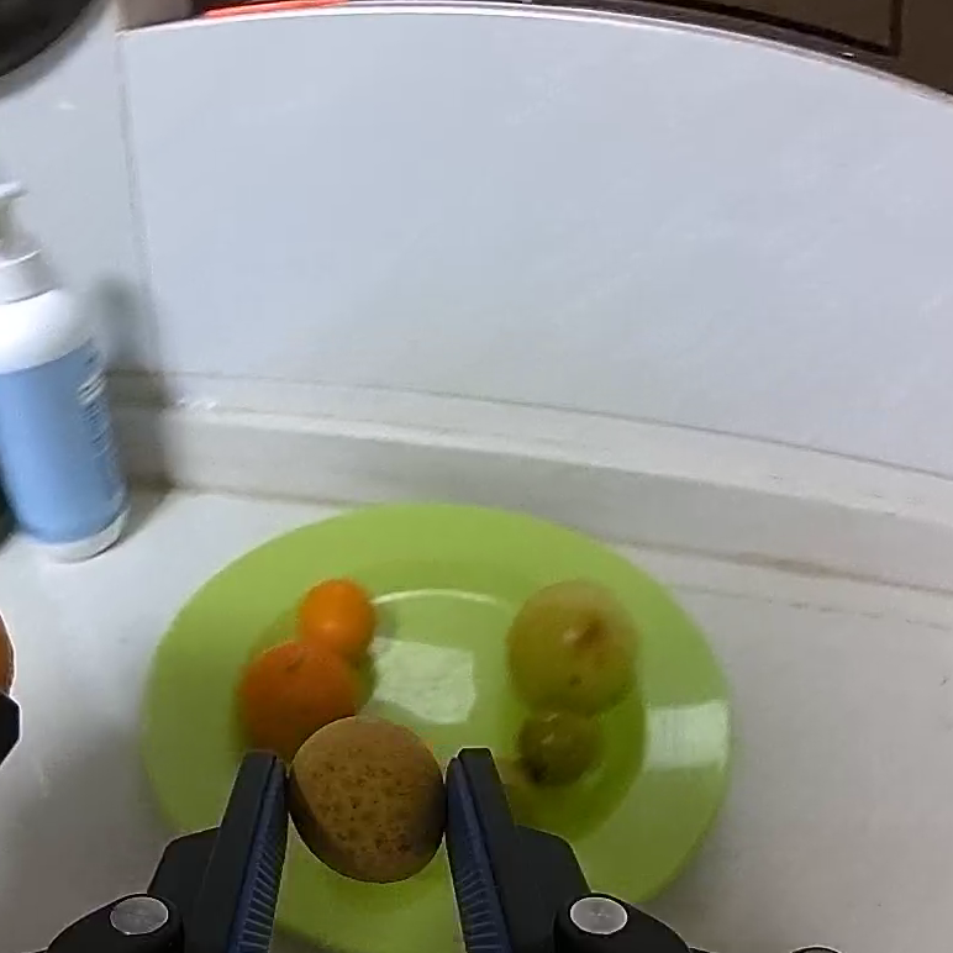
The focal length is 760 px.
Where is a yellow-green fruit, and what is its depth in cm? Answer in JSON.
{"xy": [364, 800], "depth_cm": 11.2}
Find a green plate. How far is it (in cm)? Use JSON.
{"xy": [447, 578], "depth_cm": 33.9}
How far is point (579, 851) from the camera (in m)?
0.228
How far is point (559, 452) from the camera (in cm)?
35.5
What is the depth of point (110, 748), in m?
0.279
